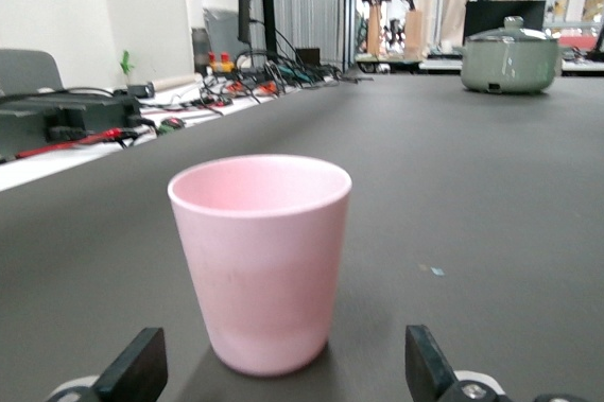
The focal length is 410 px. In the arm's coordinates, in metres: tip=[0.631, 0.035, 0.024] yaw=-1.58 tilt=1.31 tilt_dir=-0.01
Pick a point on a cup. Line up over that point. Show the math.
Cup: pixel (260, 260)
Going straight down, the gripper lands at: (288, 354)
Gap right in the picture ~ -0.008 m
Gap up in the picture ~ -0.002 m
Picture right, in the arm's axes = (cos(yaw), sin(yaw)) = (cos(-1.58), sin(-1.58)) = (-0.009, -1.000)
Picture up, in the arm's axes = (-sin(yaw), cos(yaw)) = (1.000, -0.009)
Move = gap right * picture right + gap up * picture up = -0.008 * (-0.009, -1.000) + (-0.002) * (1.000, -0.009) = (-0.002, 0.008) m
Goal = tip + move = (0.631, 0.035) + (-0.002, 0.008) = (0.629, 0.043) m
Distance to move = sqrt((-0.002)**2 + 0.008**2) = 0.008 m
Lined up before moving (within 0.02 m)? 0.008 < 0.02, so yes
